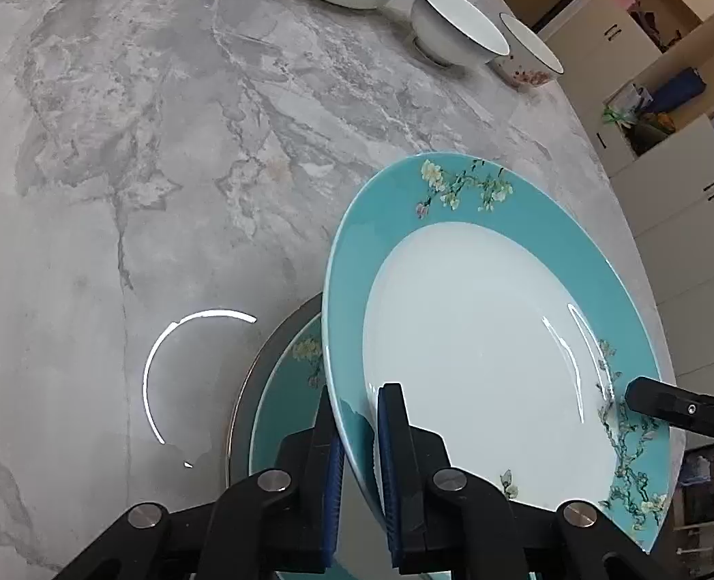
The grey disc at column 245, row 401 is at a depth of 0.161 m.
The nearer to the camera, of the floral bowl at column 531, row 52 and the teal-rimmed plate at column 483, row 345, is the teal-rimmed plate.
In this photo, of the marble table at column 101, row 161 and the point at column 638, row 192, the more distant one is the point at column 638, row 192.
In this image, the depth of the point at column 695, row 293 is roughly 1.822 m.
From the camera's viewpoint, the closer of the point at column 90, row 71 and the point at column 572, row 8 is the point at column 90, row 71.
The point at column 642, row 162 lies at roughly 2.133 m from the camera.
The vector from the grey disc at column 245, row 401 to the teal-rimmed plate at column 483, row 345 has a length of 0.101 m.
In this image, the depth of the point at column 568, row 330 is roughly 0.207 m.
